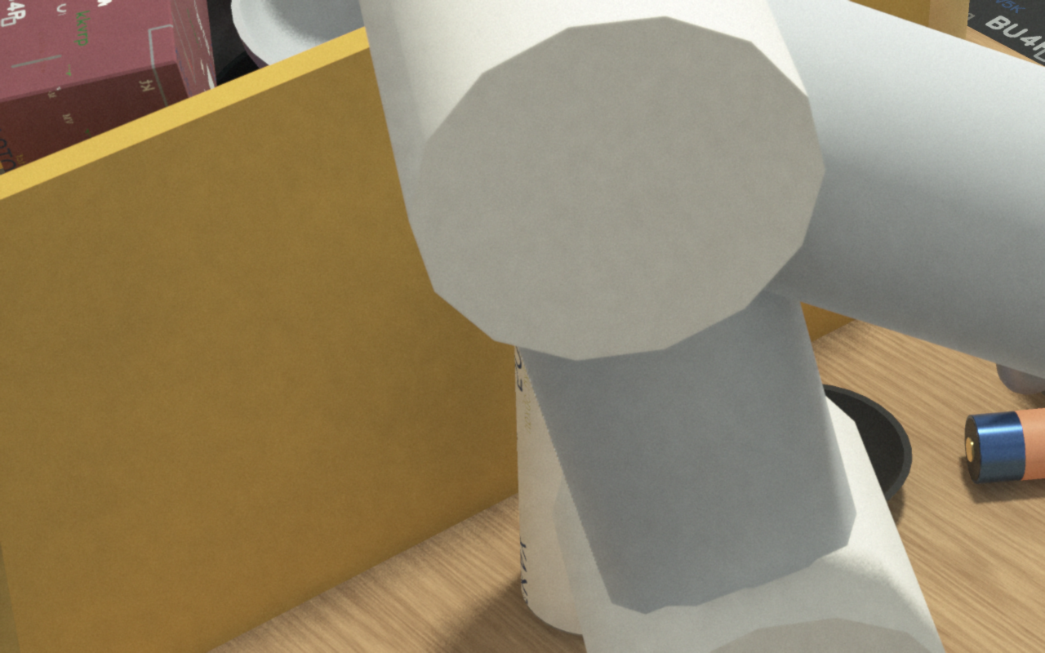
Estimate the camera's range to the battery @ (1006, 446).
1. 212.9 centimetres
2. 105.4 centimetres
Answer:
2
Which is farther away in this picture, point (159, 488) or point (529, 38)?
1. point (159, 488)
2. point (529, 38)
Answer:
1
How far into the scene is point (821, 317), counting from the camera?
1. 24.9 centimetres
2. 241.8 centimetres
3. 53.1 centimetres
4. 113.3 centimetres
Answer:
4
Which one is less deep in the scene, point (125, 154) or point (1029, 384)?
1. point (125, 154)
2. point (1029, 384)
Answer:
1
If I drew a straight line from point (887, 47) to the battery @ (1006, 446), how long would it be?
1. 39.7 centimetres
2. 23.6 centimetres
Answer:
1
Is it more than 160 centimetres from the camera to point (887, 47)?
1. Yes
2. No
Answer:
2
